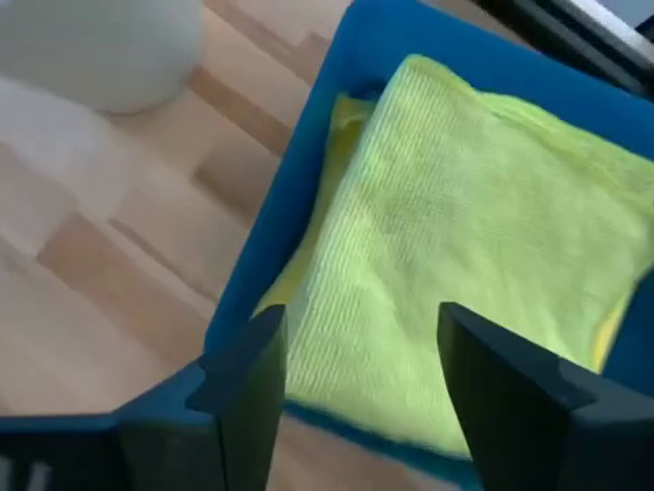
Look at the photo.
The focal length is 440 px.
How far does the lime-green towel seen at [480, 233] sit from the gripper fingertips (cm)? 9.7 cm.
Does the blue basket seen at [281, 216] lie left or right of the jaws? Left.
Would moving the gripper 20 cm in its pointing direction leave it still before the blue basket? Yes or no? No.
